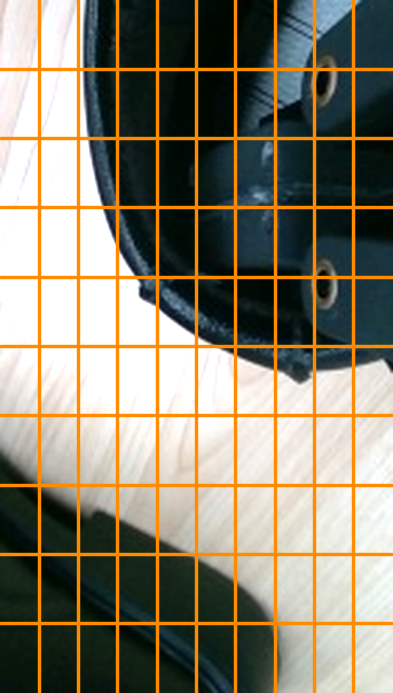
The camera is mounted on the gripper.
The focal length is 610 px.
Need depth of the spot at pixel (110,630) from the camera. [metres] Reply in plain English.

From where the picture was taken, the spot at pixel (110,630) is about 0.214 metres away.

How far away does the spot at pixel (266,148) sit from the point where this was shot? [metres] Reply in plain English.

Measured from the camera, the spot at pixel (266,148) is 0.080 metres away.

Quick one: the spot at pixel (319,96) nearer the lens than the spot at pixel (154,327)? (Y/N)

Y

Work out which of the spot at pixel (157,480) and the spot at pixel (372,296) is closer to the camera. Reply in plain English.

Comparing the spot at pixel (157,480) and the spot at pixel (372,296), the smaller distance from the camera belongs to the spot at pixel (372,296).

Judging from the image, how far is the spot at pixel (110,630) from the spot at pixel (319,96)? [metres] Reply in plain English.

The segment joining the spot at pixel (110,630) and the spot at pixel (319,96) has a length of 0.194 metres.

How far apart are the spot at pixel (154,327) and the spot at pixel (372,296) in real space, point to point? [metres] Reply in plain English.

A straight line from the spot at pixel (154,327) to the spot at pixel (372,296) would be 0.140 metres long.

